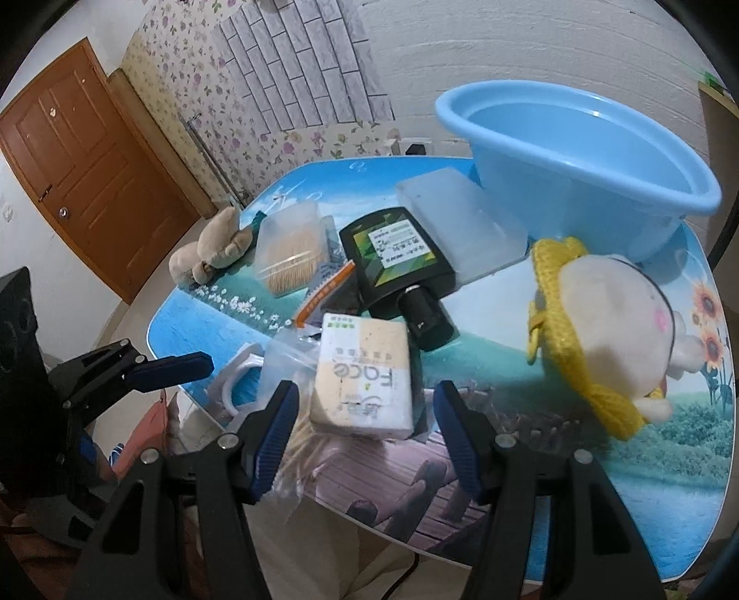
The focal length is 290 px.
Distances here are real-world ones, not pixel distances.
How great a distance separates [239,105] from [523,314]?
1.305 meters

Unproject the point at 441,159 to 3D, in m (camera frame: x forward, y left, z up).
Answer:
(0.295, -0.091, 0.183)

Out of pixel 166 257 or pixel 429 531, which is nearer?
pixel 429 531

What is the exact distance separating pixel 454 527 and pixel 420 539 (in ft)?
0.056

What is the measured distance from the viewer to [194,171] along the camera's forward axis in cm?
150.7

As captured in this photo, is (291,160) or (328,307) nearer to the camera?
(328,307)

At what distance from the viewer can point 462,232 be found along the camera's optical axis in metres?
0.172

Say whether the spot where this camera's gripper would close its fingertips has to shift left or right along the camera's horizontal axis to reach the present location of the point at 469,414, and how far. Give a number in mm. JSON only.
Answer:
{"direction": "right", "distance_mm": 35}

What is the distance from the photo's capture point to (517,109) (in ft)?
0.687

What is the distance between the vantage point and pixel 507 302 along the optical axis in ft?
0.538

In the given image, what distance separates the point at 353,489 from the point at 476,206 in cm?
19.7

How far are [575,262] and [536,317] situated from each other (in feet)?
0.109

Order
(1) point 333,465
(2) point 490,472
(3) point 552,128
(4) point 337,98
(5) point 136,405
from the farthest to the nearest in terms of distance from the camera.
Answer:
(5) point 136,405 > (4) point 337,98 > (3) point 552,128 > (1) point 333,465 > (2) point 490,472

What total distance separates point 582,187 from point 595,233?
4.1 centimetres

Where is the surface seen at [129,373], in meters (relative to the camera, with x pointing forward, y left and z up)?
(0.119, 0.137, -0.035)

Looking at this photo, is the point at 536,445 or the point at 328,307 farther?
the point at 328,307

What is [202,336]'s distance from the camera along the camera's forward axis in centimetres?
23.0

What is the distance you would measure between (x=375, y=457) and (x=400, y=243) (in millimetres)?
137

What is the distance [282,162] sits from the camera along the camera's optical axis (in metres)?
1.102

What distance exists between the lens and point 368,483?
0.126 meters

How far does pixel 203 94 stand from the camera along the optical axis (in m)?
0.864

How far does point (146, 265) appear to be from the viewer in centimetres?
157.9

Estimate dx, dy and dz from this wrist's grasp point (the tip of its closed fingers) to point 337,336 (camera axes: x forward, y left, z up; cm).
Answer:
(1.1, 1.5, 2.4)

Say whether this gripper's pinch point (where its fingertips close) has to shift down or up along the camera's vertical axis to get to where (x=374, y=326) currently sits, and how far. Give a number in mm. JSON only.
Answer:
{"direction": "up", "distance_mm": 29}

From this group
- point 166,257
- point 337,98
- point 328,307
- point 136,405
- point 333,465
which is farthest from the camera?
point 166,257

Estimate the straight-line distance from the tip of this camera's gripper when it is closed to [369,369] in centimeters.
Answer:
1.0

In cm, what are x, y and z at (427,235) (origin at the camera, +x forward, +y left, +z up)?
(18.9, -4.3, 5.4)
